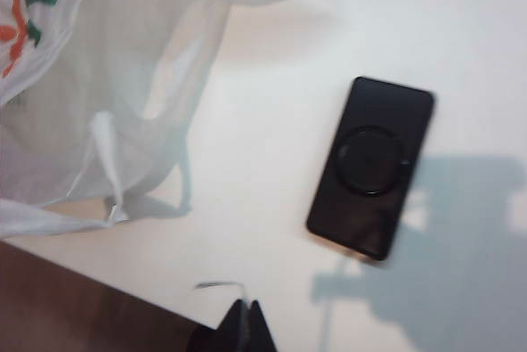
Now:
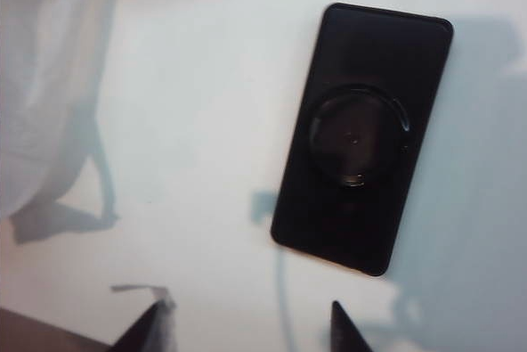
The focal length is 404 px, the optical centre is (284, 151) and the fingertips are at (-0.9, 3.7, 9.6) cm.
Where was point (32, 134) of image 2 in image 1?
[151, 137]
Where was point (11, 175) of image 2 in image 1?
[132, 161]
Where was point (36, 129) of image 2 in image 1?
[154, 134]
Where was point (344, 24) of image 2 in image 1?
[365, 89]
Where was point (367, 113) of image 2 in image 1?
[379, 145]
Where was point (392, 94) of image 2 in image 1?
[395, 134]
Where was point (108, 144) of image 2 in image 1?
[192, 156]
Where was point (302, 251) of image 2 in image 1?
[327, 239]
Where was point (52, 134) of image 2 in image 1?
[159, 141]
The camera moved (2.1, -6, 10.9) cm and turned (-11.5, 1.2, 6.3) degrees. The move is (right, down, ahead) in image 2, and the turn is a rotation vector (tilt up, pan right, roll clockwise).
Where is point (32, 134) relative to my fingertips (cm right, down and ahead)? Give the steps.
Match in image 1: (151, 137)
Lens distortion: small
Without the rotation = (151, 137) rotated by (11.5, -1.2, -6.3) degrees = (133, 70)
Parallax in x = 133 - 32 = 101 px
Pixels from centre = 133 - 284 = -151 px
Depth = (focal length * move right - pixels from centre * move ahead) / parallax = (404 * 2.1 - (-151) * 10.9) / 101 = (848.4 - (-1645.9)) / 101 = 2494.3 / 101 = 24.7 cm
Right of the camera = (x - centre x) * depth / focal length = (32 - 284) * 24.7 / 404 = -15.4 cm
Down from the camera = (y - centre y) * depth / focal length = (134 - 151) * 24.7 / 404 = -1.0 cm
From the fingertips = (right, down, depth) - fingertips = (-15.4, -1.0, 24.7) - (-0.9, 3.7, 9.6) = (-14.5, -4.7, 15.1) cm
Would the fingertips close on that exact spot? no
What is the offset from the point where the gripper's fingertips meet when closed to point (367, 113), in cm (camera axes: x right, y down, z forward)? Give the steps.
Match in image 1: (379, 145)
Lens distortion: small
Without the rotation = (379, 145) rotated by (11.5, -1.2, -6.3) degrees = (367, 53)
Parallax in y = 53 - 113 = -60 px
Pixels from centre = 53 - 151 = -98 px
Depth = (focal length * move down - pixels from centre * move ahead) / parallax = (404 * (-6) - (-98) * 10.9) / (-60) = (-2424 - (-1068.2)) / (-60) = -1355.8 / (-60) = 22.6 cm
Right of the camera = (x - centre x) * depth / focal length = (367 - 284) * 22.6 / 404 = 4.6 cm
Down from the camera = (y - centre y) * depth / focal length = (113 - 151) * 22.6 / 404 = -2.1 cm
From the fingertips = (right, down, depth) - fingertips = (4.6, -2.1, 22.6) - (-0.9, 3.7, 9.6) = (5.5, -5.8, 13.0) cm
Would the fingertips close on that exact spot? no
